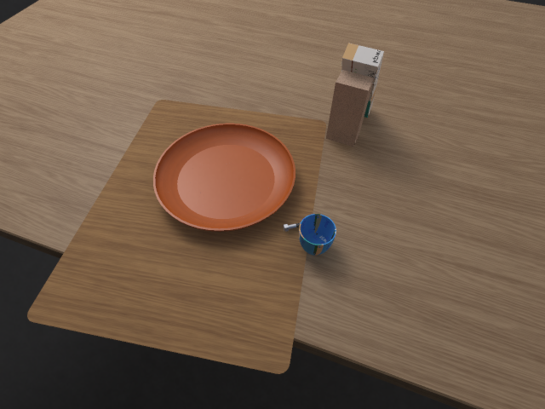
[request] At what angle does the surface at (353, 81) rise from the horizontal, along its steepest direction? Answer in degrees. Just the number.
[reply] 0
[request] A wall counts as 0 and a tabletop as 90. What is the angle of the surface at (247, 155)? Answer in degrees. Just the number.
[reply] 90
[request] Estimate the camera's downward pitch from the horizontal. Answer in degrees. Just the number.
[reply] 54
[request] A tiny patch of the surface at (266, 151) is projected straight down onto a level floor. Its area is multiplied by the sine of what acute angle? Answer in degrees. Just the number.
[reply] 69
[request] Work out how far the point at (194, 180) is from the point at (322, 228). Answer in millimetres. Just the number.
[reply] 202
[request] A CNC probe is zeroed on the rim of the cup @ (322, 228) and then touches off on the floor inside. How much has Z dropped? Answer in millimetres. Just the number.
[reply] 35
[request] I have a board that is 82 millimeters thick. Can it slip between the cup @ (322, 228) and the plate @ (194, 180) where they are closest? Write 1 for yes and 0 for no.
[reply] 0
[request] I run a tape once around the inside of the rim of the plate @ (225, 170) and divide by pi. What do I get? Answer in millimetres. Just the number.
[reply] 199
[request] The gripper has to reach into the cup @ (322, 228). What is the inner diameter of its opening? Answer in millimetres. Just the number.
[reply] 43
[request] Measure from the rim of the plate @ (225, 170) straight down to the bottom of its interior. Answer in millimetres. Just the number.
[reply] 19
